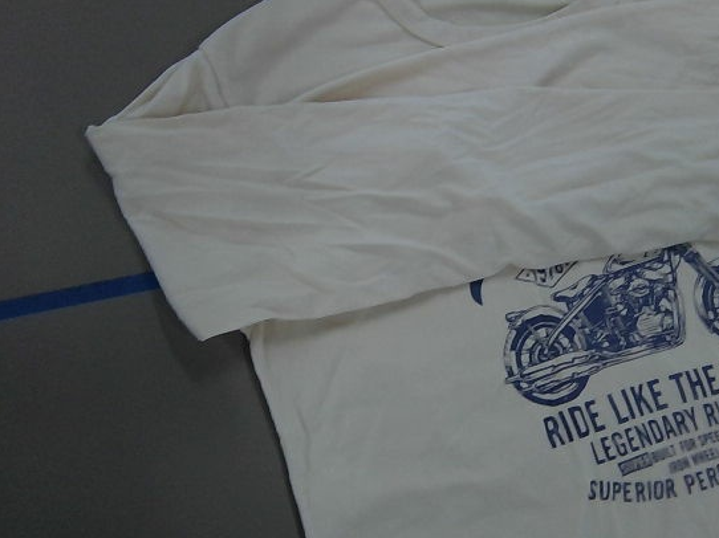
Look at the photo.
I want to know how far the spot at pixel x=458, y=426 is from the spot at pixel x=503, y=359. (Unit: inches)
1.7 in

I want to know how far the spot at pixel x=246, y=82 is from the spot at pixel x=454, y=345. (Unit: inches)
7.6 in

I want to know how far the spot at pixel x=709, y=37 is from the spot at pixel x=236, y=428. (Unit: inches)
15.1 in

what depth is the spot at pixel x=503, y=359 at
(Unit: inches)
13.0 in

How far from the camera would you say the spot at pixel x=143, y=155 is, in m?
0.346 m

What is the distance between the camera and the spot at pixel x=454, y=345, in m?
0.333 m

